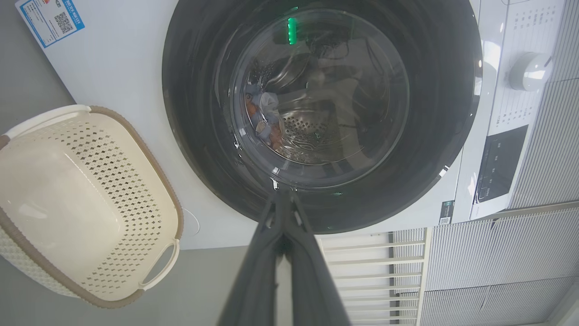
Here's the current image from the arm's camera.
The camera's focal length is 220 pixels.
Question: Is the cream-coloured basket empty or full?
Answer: The basket is empty.

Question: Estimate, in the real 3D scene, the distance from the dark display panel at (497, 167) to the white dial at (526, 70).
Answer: Somewhere around 16.6 cm.

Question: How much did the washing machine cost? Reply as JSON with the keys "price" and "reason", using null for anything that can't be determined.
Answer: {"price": null, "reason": "The photo can't show what the washing machine cost."}

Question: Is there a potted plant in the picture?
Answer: No, there isn't one.

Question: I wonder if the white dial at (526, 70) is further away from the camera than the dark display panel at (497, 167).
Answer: no

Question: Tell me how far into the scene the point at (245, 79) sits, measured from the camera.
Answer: Roughly 36.3 cm from the viewpoint.

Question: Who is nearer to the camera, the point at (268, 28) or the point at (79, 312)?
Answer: The closer one is the point at (268, 28).

